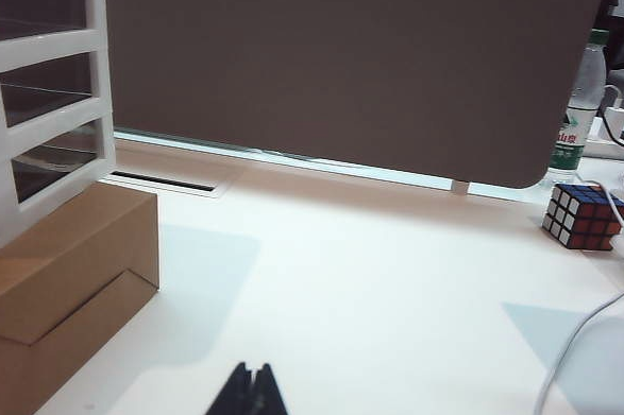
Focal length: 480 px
How far is the brown box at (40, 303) in front of your fingers, counting only the direction they point?
A) 14.0 cm
B) 28.3 cm
C) 57.1 cm
D) 7.0 cm
A
Does the end effector have to travel left to line up with the brown box?
A) Yes
B) No
A
